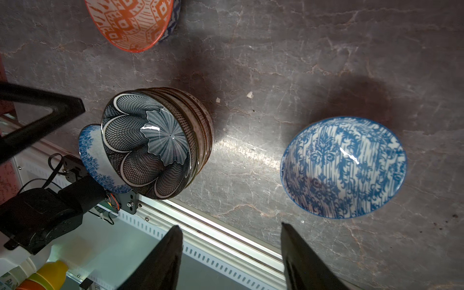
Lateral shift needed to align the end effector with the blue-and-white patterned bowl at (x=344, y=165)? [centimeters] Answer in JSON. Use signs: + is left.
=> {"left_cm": -15.1}
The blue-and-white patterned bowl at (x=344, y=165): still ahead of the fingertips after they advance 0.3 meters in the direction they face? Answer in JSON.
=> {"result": false}
